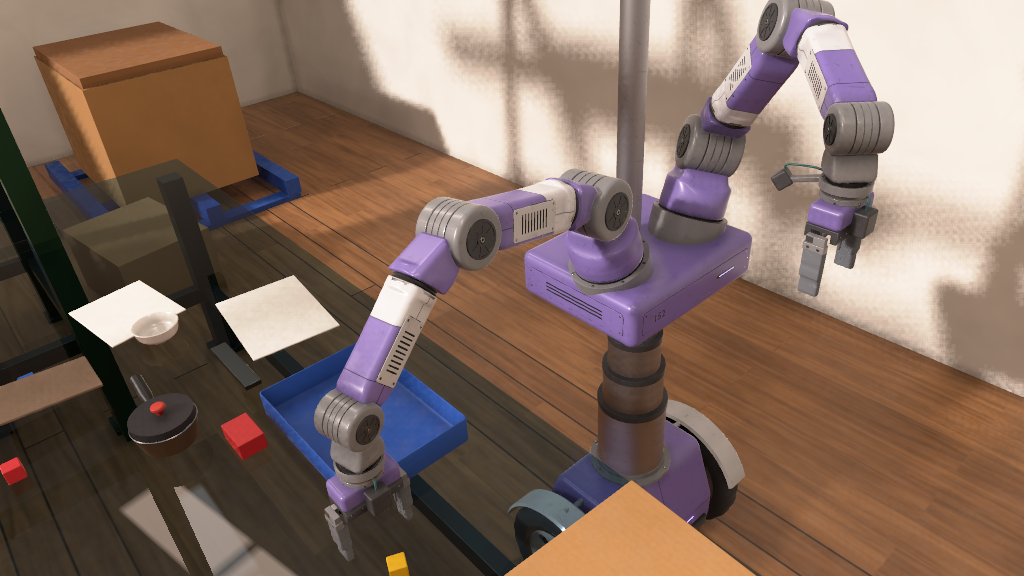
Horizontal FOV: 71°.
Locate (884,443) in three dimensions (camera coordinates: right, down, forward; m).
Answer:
(1.174, 0.490, 2.283)

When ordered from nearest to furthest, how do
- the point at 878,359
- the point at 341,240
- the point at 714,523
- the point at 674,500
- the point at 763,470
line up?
1. the point at 674,500
2. the point at 714,523
3. the point at 763,470
4. the point at 878,359
5. the point at 341,240

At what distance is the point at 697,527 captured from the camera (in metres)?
1.894

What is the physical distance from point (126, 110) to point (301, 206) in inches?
37.22

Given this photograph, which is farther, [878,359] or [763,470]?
[878,359]

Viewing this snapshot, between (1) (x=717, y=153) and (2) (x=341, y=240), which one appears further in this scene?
(2) (x=341, y=240)

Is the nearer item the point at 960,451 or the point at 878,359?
the point at 960,451

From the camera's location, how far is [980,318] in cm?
241.8

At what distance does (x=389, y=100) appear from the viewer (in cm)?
473.3

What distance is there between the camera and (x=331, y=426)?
3.080ft

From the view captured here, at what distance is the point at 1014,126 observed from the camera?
83.41 inches

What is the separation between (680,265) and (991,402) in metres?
1.685

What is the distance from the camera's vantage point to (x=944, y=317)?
2.509 metres

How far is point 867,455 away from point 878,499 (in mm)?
175

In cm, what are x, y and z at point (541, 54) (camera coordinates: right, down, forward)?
(14.2, -112.5, 348.9)

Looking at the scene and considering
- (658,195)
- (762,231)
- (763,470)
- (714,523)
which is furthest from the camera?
(658,195)

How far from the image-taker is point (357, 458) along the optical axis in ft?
3.173

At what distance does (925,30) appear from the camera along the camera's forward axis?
86.35 inches

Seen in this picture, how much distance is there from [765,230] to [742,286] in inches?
10.69

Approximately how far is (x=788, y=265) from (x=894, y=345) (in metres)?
0.487

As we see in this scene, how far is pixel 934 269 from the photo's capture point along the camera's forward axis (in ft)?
8.097

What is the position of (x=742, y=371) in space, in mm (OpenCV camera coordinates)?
(831, 301, 2610)

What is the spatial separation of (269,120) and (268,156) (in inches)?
27.85
